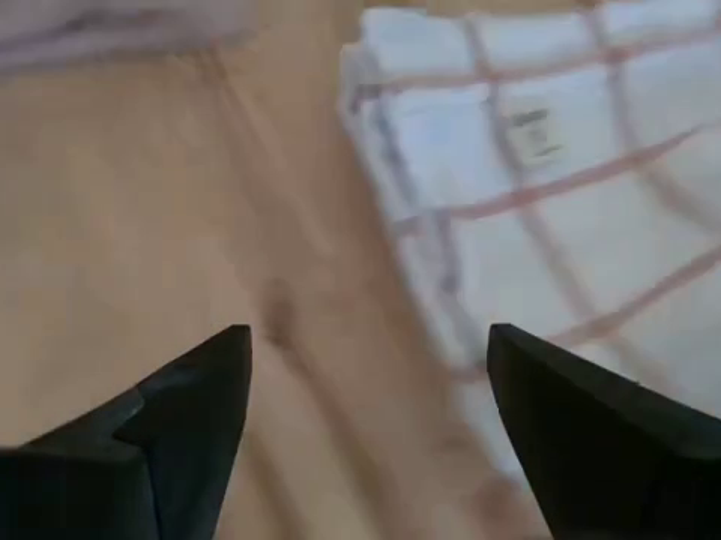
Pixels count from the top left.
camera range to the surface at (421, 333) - 22.2 centimetres
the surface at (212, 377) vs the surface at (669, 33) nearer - the surface at (212, 377)
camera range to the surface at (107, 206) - 20.1 centimetres
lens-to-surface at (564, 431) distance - 8.2 centimetres
